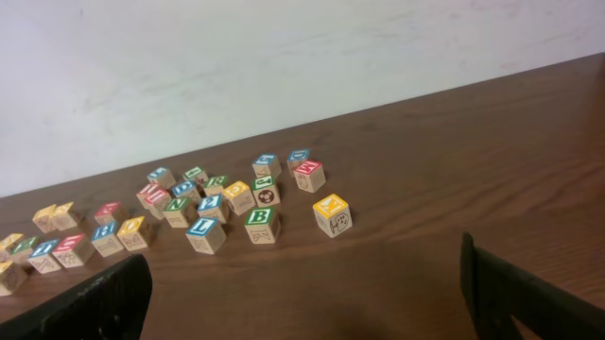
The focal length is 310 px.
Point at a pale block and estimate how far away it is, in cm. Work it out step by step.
Position in the image: (309, 175)
Edges: (306, 160), (314, 192)
Span in the image = sqrt((314 - 306)^2 + (192 - 160)^2) = 33 px
True span: about 4.4 cm
Depth = focal length * true span / span in the image = 310 * 4.4 / 33 = 41.3 cm
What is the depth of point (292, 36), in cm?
53.2
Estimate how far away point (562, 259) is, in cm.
24.8
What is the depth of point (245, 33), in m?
0.529
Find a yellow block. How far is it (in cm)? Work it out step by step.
Position in the image: (333, 204)
Edges: (320, 212), (342, 199)
Span in the image = sqrt((342 - 320)^2 + (212 - 199)^2) = 26 px
True span: about 2.8 cm
Depth = focal length * true span / span in the image = 310 * 2.8 / 26 = 33.4 cm
